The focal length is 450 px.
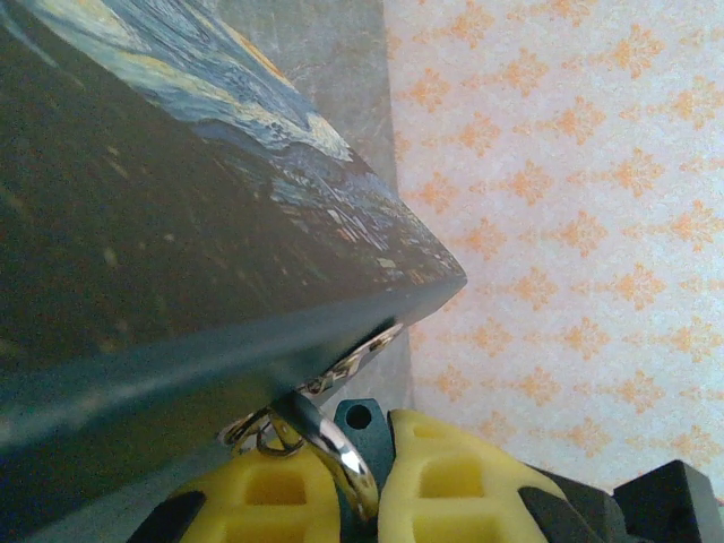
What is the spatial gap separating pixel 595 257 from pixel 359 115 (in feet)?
1.19

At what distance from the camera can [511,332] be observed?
0.63 metres

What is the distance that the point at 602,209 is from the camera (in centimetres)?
56.3

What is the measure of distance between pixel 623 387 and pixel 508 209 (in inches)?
11.12

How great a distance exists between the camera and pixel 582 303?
1.934 feet

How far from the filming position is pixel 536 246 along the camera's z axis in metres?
0.60

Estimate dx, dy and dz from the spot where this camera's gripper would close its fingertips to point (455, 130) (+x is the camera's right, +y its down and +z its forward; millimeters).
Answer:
(135, -230, 518)

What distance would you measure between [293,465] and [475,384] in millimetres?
630

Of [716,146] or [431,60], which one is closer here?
[716,146]

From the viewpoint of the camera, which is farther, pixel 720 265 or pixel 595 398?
pixel 595 398

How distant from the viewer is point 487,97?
59.0 cm

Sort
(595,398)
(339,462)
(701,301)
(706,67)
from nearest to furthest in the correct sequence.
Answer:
(339,462), (706,67), (701,301), (595,398)

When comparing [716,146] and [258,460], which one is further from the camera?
[716,146]

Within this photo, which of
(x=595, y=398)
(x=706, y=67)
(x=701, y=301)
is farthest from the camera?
(x=595, y=398)

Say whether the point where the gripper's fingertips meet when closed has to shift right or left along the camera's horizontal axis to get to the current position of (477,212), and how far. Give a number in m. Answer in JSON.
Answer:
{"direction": "right", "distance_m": 0.168}

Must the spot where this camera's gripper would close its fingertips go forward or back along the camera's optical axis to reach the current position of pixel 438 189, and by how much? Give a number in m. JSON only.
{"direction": "forward", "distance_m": 0.539}

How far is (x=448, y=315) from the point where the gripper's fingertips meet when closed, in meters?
0.58

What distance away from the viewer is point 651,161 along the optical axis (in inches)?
21.08

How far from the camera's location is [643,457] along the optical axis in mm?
595

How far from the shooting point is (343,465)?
0.07m

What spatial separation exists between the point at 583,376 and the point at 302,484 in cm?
63.4

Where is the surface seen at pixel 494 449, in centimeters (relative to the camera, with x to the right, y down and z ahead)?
(2.4, 3.0, 7.5)

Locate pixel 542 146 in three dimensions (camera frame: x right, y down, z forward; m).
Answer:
(0.242, -0.164, 0.575)

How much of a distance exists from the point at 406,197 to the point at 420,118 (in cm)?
11.2

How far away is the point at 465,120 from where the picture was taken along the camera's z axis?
60.4cm

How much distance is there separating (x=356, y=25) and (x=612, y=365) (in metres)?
0.53

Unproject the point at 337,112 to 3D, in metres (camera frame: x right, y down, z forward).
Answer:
(-0.017, -0.142, 0.395)
